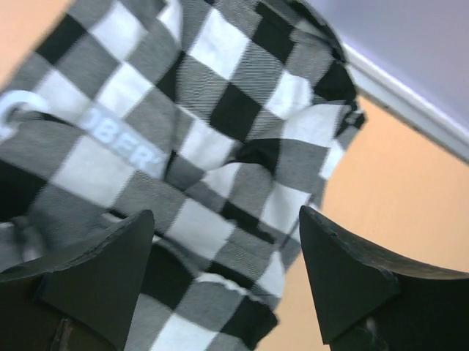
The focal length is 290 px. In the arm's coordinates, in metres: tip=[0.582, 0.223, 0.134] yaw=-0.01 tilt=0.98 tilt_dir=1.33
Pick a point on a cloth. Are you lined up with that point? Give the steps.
Cloth: at (210, 115)
Going straight down, the gripper lands at: (202, 210)
Error right in the image ≈ 0.011 m
Error up in the image ≈ 0.074 m
Image right, in the arm's axes = (cos(yaw), sin(yaw)) = (cos(-0.01), sin(-0.01)) = (1.000, -0.010)
Image up, in the arm's axes = (-sin(yaw), cos(yaw)) = (0.010, 1.000)
Move = error right × image right + error up × image up = 0.011 × (1.000, -0.010) + 0.074 × (0.010, 1.000) = (0.012, 0.074) m
Target = tip + move = (0.582, 0.223) + (0.012, 0.074) = (0.594, 0.297) m
Distance to move = √(0.012² + 0.074²) = 0.075 m
Lined up (within 0.02 m)? 0.075 ≥ 0.02, so no
